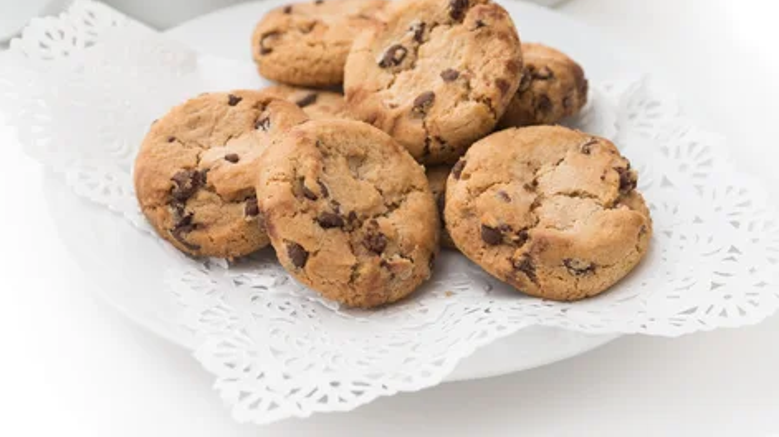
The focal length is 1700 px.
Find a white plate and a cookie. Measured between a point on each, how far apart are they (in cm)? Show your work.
White plate: pixel (149, 260), depth: about 53.6 cm
Cookie: pixel (548, 211), depth: about 53.0 cm
Offset across the image: about 12.6 cm
Depth offset = 53.6 - 53.0 = 0.6 cm
Distance = sqrt(offset across the image^2 + depth offset^2) = sqrt(12.6^2 + 0.6^2) = 12.6 cm
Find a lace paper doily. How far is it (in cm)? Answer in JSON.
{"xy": [463, 307], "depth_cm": 51.6}
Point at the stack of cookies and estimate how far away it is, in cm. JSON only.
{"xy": [397, 156], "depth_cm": 54.6}
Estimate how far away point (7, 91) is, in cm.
58.6
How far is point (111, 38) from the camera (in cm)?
61.5
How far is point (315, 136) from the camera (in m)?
0.54
